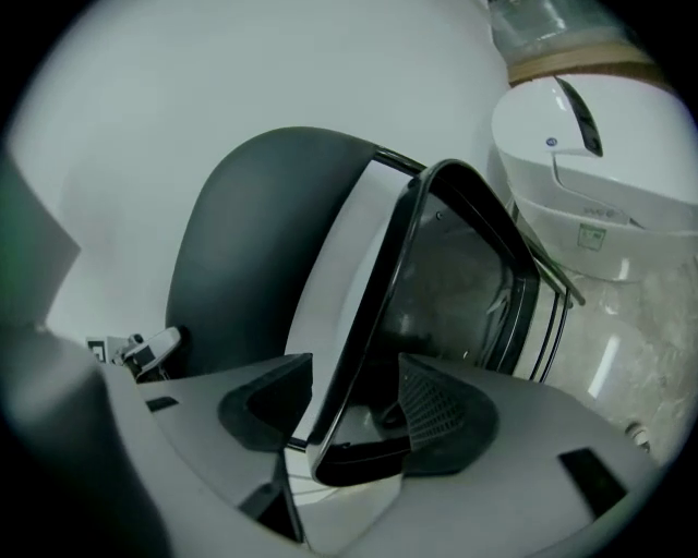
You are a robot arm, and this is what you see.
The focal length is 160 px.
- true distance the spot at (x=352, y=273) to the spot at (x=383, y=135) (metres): 0.277
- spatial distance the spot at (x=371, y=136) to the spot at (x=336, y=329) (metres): 0.379
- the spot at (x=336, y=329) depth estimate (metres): 0.319
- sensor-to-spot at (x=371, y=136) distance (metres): 0.253
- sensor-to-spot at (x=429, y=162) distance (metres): 0.304
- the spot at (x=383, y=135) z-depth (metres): 0.259
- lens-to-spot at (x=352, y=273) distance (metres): 0.307
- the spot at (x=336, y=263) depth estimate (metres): 0.293
